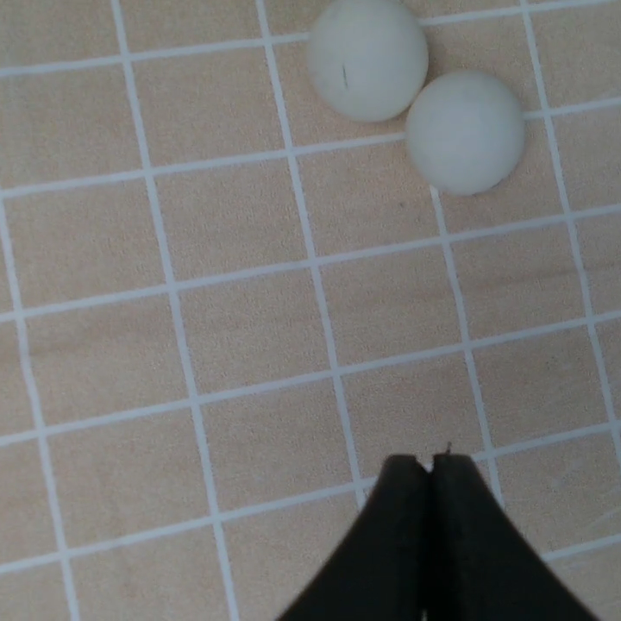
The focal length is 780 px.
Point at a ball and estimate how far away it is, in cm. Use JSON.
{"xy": [367, 44], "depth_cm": 23.9}
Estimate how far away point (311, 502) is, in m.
0.261
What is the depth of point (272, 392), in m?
0.261
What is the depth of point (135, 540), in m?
0.251
